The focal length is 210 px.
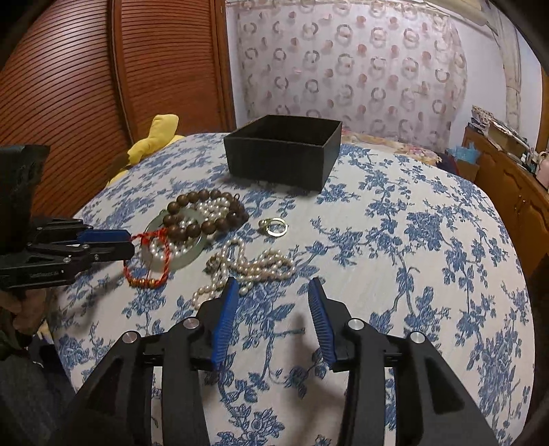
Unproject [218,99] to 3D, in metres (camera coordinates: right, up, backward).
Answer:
(-0.367, 0.869, -1.167)

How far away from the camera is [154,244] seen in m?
0.183

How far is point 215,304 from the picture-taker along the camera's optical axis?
9.2 cm

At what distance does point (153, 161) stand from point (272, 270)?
14.58 inches

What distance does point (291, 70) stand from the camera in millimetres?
1643

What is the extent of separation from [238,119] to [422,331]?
2490 millimetres

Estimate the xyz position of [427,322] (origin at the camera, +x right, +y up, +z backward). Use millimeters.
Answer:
(114, -68, -116)

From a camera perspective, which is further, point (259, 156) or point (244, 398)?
point (259, 156)

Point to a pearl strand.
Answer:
(254, 266)

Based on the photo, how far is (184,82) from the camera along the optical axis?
0.868 m

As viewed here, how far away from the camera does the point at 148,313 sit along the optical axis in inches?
5.49

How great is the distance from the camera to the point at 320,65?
1511mm

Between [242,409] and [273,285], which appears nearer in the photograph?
[242,409]

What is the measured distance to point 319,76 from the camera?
1594 millimetres

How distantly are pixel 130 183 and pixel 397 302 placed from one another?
421 millimetres

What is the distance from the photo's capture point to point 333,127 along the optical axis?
28.6 centimetres

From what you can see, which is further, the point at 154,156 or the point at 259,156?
the point at 154,156

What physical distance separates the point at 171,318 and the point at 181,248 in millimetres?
67
